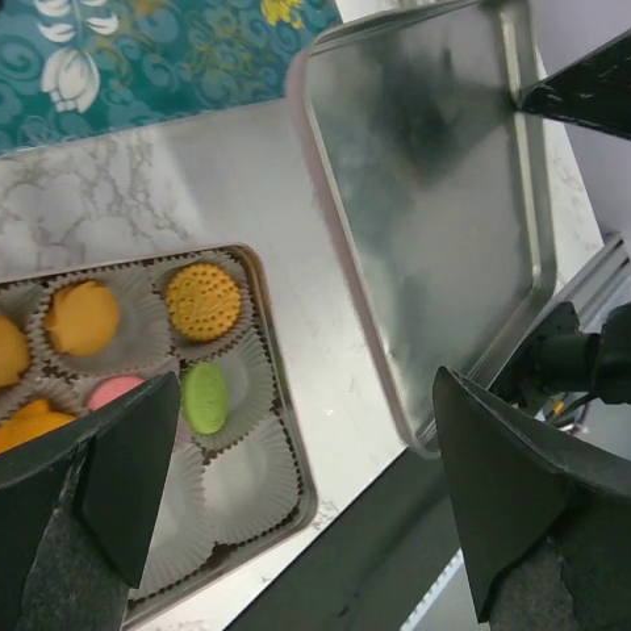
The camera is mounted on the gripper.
1. Shifting the gripper to the camera's left: is that moving closer to the round orange cookie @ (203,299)?
yes
2. Nudging the round orange cookie sideways with fingers on its right side in the camera's view: toward the gripper or away from the gripper?
away from the gripper
3. If you cut the photo in half but wanted to keep the part of the teal flowered rectangular tray @ (45,71), which half would you keep, right or left?
left
